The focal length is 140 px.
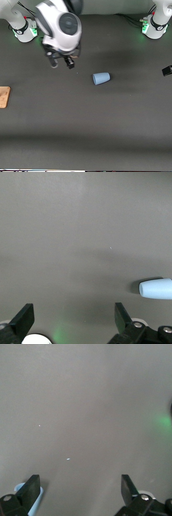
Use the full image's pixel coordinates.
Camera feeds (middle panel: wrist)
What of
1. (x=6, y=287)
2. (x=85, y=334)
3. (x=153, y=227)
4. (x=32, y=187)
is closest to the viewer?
(x=32, y=187)

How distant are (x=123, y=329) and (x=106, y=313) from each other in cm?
52.2

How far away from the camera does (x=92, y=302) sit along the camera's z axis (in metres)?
0.58

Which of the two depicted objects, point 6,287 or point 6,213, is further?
point 6,287

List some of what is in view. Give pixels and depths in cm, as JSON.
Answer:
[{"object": "cup", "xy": [157, 288], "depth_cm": 49.5}]

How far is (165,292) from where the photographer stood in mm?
489

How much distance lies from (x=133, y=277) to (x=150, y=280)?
70 millimetres

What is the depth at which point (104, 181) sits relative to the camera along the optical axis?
44.4cm

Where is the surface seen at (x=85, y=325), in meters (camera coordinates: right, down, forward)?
(-0.001, 0.302, 0.618)

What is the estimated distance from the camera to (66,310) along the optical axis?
23.33 inches

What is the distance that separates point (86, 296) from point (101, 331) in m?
0.20

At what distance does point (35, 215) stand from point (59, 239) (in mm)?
113

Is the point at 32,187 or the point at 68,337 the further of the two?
the point at 68,337

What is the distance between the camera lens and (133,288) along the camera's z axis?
0.56 meters

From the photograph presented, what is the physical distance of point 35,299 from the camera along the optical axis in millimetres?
576

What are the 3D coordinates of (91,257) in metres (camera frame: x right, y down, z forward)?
(0.021, -0.002, 0.522)

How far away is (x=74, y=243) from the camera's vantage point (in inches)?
19.89

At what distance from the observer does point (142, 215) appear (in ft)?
1.56
